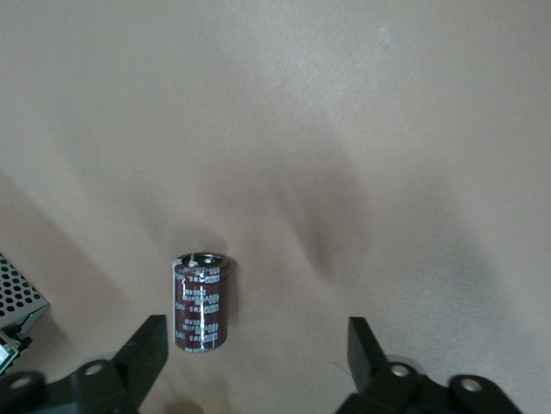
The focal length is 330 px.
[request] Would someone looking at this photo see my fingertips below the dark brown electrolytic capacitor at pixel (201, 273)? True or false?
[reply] true
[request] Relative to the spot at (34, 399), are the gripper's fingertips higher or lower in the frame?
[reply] higher
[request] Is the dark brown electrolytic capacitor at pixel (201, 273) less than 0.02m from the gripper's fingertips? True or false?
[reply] false
